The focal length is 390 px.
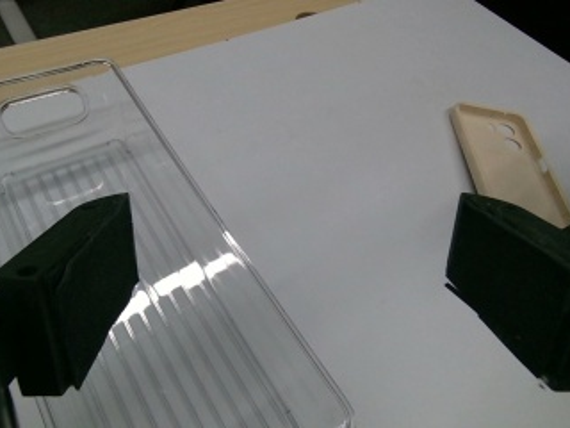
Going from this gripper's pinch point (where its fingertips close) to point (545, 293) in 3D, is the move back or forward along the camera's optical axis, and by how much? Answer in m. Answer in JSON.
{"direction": "back", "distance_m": 0.040}

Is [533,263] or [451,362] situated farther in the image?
[451,362]

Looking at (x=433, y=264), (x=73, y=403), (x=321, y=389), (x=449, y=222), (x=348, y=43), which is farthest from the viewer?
(x=348, y=43)

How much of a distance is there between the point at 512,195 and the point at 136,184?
0.323 metres

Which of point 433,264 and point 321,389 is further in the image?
point 433,264

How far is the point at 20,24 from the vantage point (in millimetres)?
1222

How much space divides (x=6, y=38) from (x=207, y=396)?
1480 millimetres

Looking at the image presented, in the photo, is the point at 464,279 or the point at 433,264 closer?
the point at 464,279

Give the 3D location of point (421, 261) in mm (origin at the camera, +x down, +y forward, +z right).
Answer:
(36, 297, 103)

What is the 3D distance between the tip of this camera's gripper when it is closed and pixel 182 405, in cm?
15.4

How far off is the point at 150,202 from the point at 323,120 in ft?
0.581

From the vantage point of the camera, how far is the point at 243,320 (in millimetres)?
243

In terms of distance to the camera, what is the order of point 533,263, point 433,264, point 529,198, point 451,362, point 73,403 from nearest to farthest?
point 533,263, point 73,403, point 451,362, point 433,264, point 529,198

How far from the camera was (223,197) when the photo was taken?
29.1cm

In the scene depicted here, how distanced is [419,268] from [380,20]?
340mm

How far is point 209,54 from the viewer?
38.4cm

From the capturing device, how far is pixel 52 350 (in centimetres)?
6.3

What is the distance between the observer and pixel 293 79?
38.7cm

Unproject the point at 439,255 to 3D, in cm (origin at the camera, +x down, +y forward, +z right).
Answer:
(3.2, 30.3, 11.8)

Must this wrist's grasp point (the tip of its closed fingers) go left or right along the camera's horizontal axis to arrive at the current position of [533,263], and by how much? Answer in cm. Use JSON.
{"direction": "right", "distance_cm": 4.2}

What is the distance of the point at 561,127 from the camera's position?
0.434 m

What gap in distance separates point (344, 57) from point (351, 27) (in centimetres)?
6.5

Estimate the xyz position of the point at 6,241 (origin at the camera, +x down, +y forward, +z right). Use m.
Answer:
(0.018, 0.237, -0.178)

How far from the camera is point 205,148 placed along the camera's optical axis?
1.033 ft

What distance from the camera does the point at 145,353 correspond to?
21.9cm

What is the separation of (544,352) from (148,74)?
1.188ft

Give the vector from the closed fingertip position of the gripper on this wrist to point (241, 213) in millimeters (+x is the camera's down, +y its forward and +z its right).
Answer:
(-3, 175, -38)
